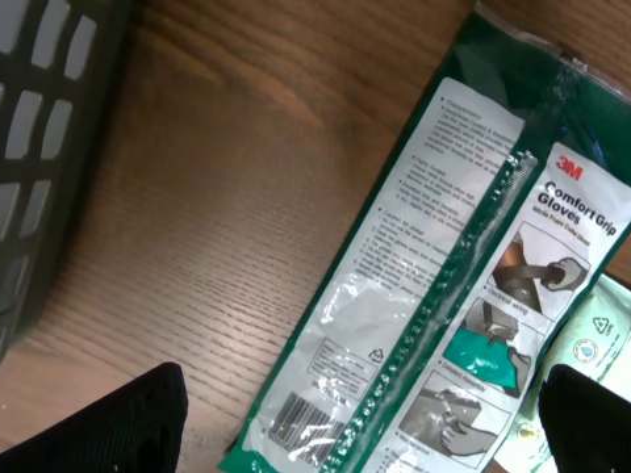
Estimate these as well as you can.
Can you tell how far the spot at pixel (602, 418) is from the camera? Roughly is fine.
7 centimeters

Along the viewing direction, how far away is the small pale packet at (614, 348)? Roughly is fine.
22 centimeters

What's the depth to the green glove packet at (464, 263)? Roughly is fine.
23 centimeters

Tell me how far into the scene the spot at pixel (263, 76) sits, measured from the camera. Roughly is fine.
24 centimeters

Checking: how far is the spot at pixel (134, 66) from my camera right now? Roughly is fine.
24 centimeters

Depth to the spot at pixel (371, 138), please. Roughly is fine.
24 centimeters

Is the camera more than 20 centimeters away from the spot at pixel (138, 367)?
yes

